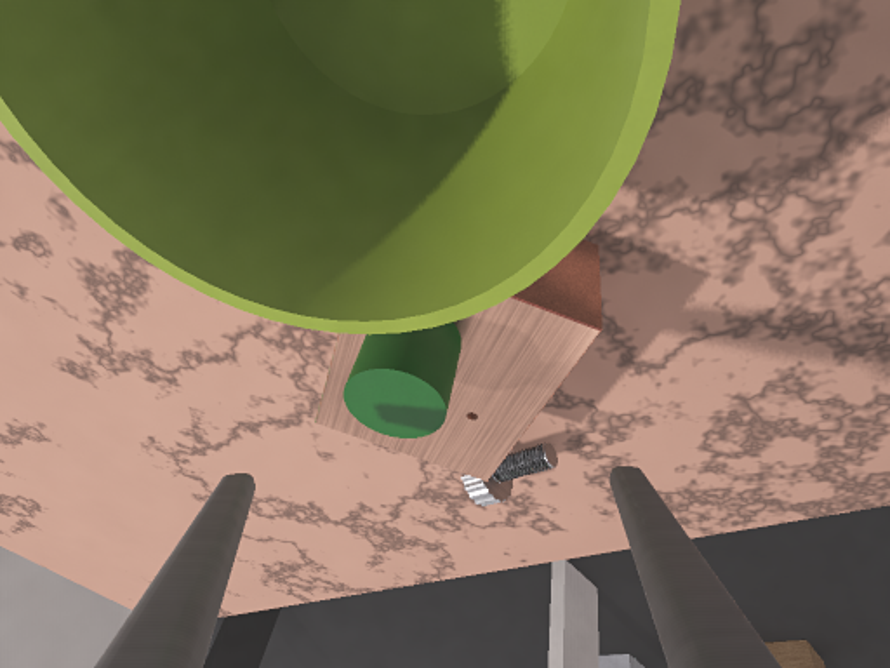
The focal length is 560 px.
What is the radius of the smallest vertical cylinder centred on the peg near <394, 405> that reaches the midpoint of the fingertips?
About 15 mm
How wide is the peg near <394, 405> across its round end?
About 29 mm
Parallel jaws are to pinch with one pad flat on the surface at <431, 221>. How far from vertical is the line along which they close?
About 87°
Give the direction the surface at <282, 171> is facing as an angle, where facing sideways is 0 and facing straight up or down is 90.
About 4°
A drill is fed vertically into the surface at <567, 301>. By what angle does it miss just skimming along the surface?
About 0°
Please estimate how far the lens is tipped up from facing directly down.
About 44°
